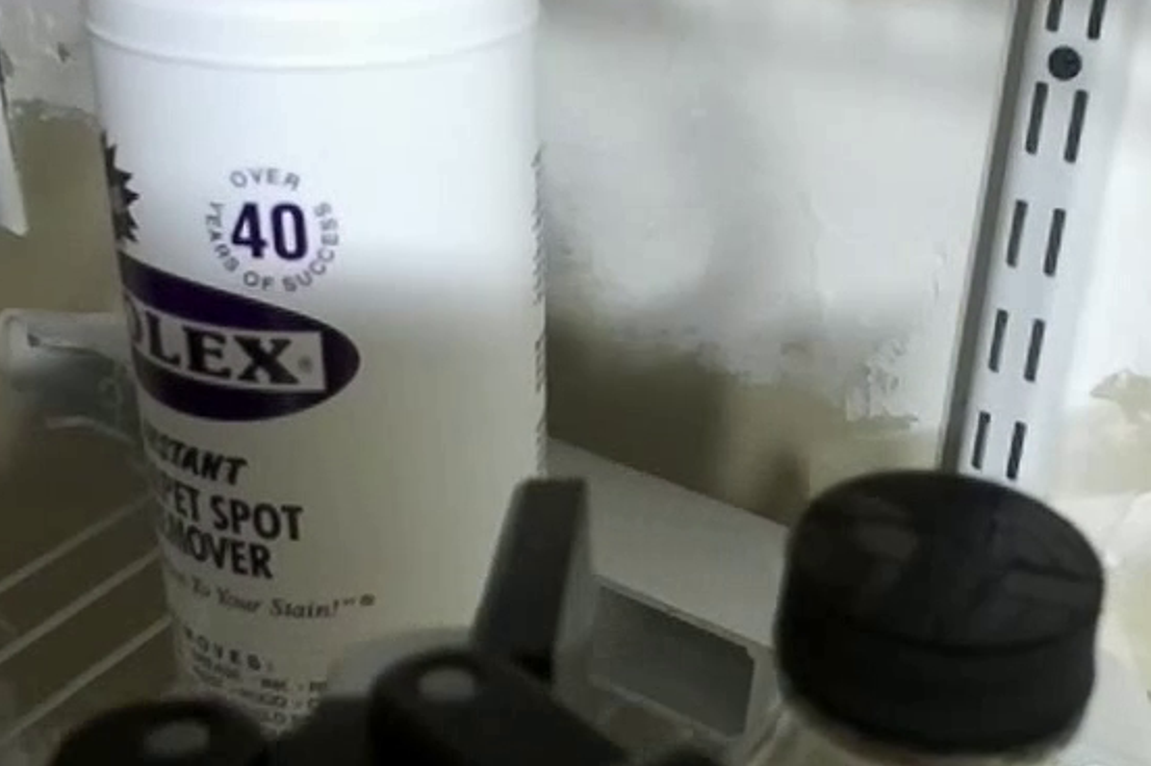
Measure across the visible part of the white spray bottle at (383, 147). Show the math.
Physical size ≈ 7.4 cm
Opposite edges: (106, 153), (535, 145)
Size in the image = √((535 − 106)² + (153 − 145)²) = 429 px
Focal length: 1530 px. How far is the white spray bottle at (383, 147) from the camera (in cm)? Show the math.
Depth = focal length × physical size / size in the image = 1530 × 7.4 / 429 = 26.4 cm
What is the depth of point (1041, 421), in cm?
42.2
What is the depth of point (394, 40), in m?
0.25
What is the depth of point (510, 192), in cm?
28.4
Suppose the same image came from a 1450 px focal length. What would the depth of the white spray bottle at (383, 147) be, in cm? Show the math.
Depth = focal length × physical size / size in the image = 1450 × 7.4 / 429 = 25.0 cm
